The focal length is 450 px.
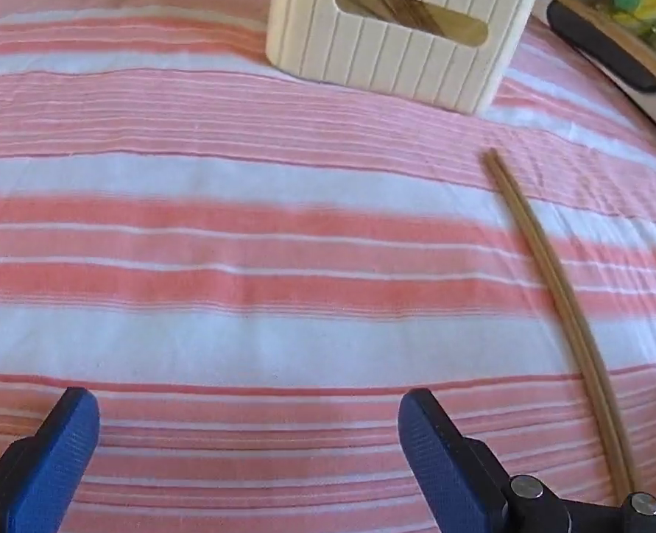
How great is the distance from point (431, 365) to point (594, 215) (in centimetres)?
18.6

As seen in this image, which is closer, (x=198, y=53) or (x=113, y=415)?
(x=113, y=415)

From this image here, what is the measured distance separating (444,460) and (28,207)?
0.17 m

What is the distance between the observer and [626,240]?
25.2 cm

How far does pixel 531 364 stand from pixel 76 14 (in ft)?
1.20

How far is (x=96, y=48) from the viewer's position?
236 millimetres

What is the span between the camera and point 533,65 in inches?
16.71

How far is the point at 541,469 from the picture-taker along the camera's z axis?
135mm

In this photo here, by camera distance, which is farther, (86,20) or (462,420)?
(86,20)

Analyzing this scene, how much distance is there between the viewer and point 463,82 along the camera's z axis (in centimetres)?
27.0

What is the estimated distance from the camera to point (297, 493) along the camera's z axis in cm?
11.3

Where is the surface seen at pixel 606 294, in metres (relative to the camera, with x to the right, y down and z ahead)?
(0.149, 0.014, 0.208)

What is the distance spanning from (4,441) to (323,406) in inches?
3.69

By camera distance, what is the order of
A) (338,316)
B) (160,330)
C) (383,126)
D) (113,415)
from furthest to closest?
1. (383,126)
2. (338,316)
3. (160,330)
4. (113,415)

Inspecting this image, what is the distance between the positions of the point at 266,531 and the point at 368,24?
0.827 feet

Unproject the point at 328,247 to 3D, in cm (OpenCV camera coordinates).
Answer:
(0.0, -0.7, 17.5)

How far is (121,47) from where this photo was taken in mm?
242

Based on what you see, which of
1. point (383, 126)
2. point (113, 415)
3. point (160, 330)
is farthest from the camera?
point (383, 126)

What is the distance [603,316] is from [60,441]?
0.747ft

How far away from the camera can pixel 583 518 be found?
0.222 ft

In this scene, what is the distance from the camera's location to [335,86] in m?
0.27

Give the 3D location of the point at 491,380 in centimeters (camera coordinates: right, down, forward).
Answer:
(6.0, 4.0, 15.4)

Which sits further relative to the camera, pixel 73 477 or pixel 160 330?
pixel 160 330
